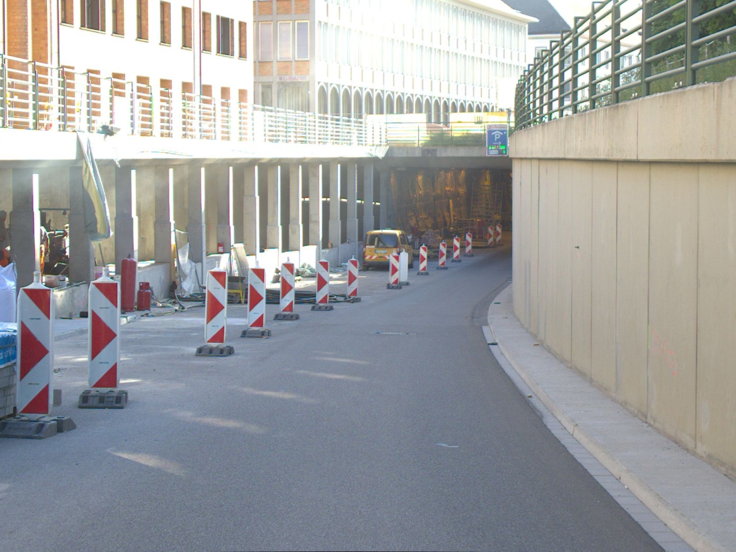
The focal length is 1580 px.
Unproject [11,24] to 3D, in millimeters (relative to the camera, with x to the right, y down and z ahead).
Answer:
(-13067, -9160, 57563)

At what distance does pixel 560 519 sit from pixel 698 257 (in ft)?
9.63

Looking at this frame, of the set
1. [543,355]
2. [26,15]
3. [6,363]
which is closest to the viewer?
[6,363]

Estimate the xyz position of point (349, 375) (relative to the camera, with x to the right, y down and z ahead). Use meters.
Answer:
(-0.23, 1.20, 19.19)

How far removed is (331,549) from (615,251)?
825 centimetres

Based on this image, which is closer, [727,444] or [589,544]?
[589,544]

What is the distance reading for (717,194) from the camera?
10.5 meters

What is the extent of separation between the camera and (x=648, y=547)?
8.21 metres

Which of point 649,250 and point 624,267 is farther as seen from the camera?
point 624,267

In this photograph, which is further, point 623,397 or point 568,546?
point 623,397

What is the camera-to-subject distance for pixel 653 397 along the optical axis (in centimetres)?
1305

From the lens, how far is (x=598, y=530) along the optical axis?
8.72 meters

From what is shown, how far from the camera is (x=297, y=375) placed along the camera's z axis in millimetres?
19081

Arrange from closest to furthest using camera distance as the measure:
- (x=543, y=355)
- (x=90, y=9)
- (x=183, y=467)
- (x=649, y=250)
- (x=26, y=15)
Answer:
(x=183, y=467), (x=649, y=250), (x=543, y=355), (x=26, y=15), (x=90, y=9)

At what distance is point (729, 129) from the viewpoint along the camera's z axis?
31.8 ft

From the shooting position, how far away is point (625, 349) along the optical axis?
1487 cm

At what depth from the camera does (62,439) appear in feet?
41.2

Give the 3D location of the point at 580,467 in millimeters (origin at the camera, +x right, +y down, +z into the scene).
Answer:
(1501, 1343, 11171)

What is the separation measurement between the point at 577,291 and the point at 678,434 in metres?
7.70

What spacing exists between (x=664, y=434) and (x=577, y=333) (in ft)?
23.6

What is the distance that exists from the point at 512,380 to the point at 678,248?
7.02m

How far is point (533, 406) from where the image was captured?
51.1 ft

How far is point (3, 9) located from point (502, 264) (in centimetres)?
2706
